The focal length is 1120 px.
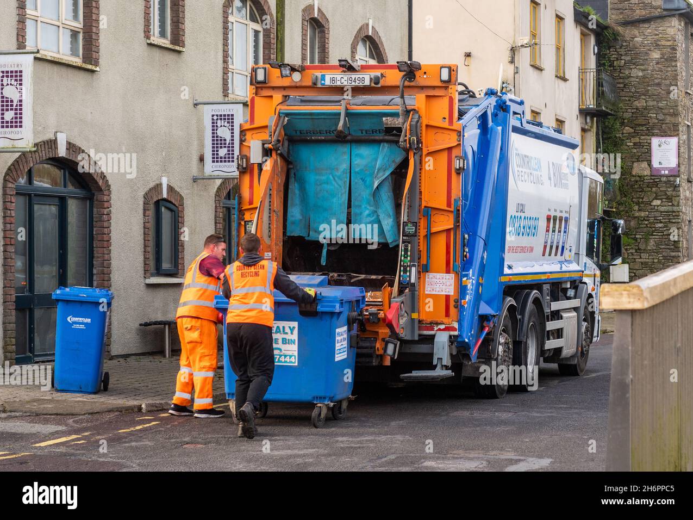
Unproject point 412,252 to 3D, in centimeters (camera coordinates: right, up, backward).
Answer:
(62, 7, -1051)

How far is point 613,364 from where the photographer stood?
537 cm

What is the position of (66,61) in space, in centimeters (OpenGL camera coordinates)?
(-362, 257, -1450)

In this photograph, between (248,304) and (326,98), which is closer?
(248,304)

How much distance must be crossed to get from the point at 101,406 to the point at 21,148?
116 inches

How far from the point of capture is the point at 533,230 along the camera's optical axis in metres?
12.8

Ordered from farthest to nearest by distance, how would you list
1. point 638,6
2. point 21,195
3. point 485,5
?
1. point 638,6
2. point 485,5
3. point 21,195

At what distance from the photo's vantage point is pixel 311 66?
11087 millimetres

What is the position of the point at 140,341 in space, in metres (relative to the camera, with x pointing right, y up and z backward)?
(-2.96, -1.18, -16.08)

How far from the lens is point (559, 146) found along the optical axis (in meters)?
13.9

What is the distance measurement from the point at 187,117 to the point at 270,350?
8.60 m

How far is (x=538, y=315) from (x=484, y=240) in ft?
8.17

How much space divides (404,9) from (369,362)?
595 inches

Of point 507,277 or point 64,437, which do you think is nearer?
point 64,437

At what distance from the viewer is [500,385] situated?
11857 millimetres

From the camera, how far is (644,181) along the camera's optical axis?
36.4 metres

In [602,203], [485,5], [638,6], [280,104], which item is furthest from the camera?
[638,6]

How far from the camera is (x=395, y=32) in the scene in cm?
2362

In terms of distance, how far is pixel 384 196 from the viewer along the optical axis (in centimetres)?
1101

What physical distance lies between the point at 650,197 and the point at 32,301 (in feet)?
86.5

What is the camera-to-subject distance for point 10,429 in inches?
375

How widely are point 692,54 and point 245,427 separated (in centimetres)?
3412

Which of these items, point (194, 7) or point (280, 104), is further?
point (194, 7)
